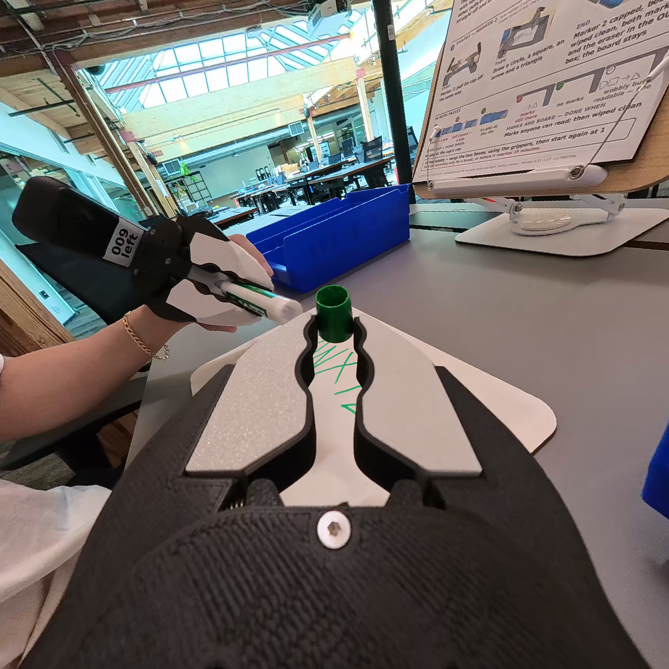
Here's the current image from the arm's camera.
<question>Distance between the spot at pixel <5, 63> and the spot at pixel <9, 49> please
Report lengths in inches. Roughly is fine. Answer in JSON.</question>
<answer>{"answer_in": 7}</answer>
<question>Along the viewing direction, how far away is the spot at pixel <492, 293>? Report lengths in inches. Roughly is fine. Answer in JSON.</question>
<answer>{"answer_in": 13}</answer>
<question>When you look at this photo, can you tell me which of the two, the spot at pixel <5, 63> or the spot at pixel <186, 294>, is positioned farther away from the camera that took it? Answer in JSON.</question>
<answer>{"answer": "spot at pixel <5, 63>"}</answer>
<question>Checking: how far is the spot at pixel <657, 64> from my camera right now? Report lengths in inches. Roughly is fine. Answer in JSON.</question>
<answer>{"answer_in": 9}</answer>
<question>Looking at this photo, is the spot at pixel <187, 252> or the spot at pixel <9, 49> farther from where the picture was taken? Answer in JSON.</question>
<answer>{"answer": "spot at pixel <9, 49>"}</answer>
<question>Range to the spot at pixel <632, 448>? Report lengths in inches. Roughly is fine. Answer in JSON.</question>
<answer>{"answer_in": 6}</answer>
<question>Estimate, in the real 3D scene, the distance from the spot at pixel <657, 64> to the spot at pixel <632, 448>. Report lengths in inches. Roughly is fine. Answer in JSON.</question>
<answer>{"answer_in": 12}</answer>
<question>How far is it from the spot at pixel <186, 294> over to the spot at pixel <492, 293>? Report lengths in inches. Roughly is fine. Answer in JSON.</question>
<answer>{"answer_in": 13}</answer>
